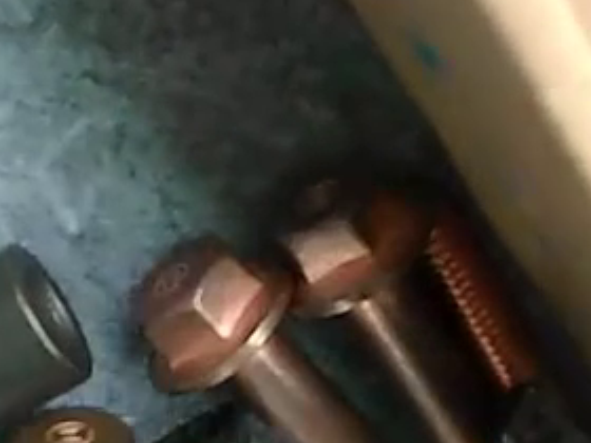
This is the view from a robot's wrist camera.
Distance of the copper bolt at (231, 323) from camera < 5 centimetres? no
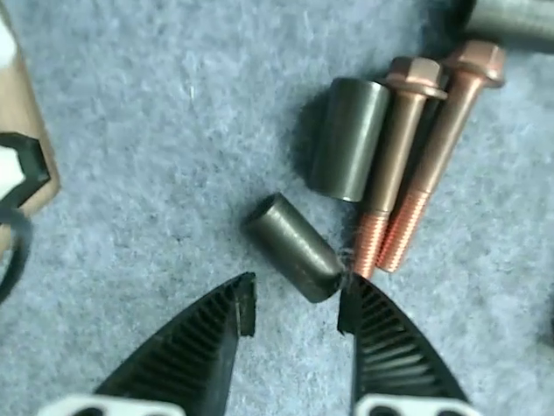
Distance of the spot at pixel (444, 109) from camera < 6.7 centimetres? no
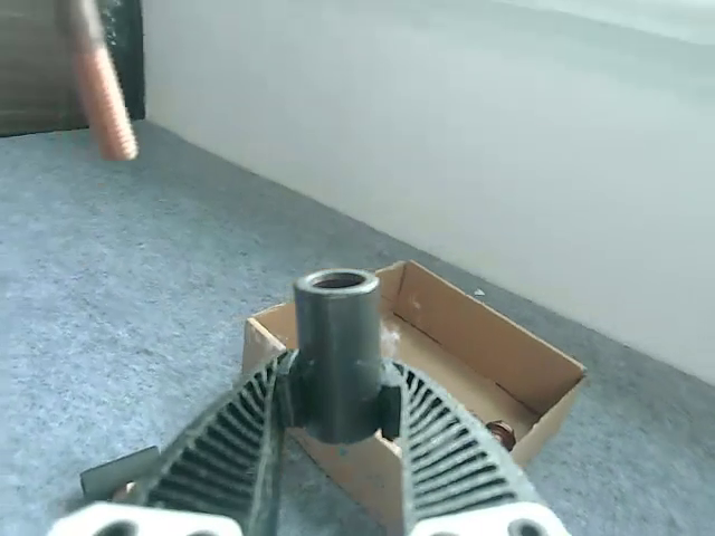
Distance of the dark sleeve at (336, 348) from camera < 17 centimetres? yes
